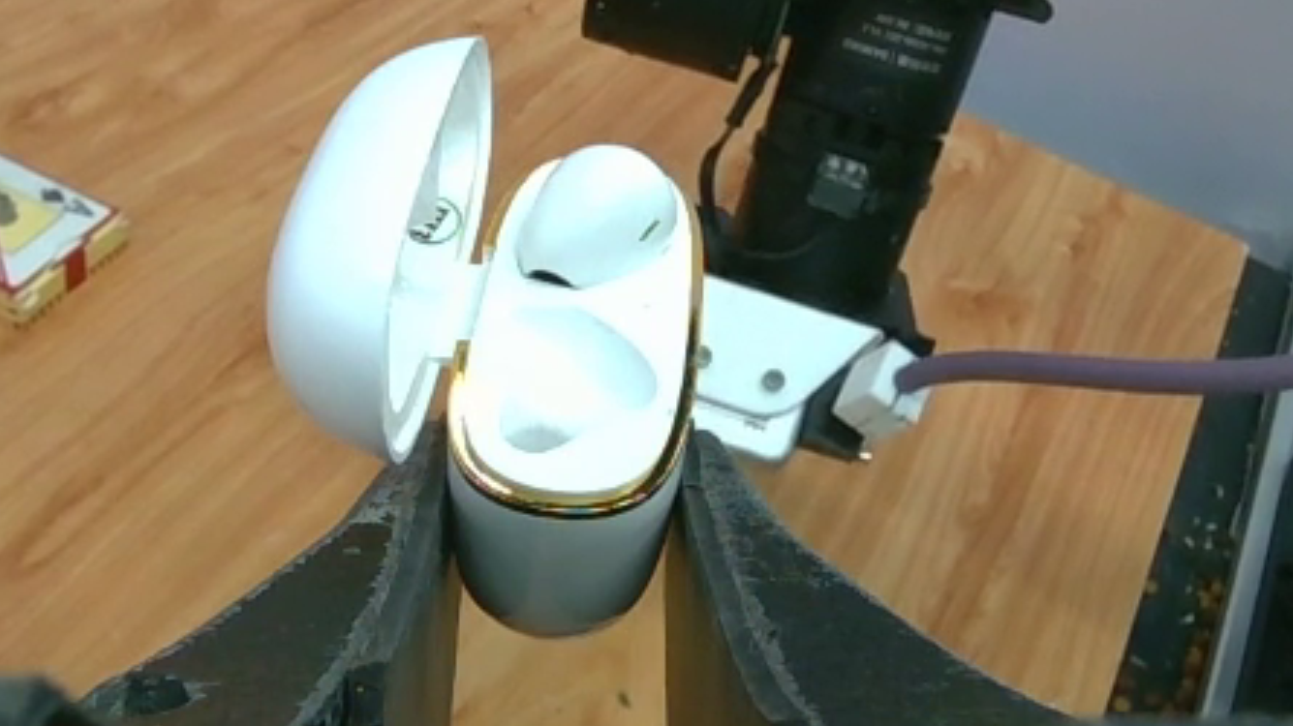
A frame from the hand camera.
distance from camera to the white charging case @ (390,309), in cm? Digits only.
11
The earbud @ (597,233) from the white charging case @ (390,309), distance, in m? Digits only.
0.03
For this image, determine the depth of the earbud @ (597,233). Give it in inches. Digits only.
5
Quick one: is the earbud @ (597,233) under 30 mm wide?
Yes.
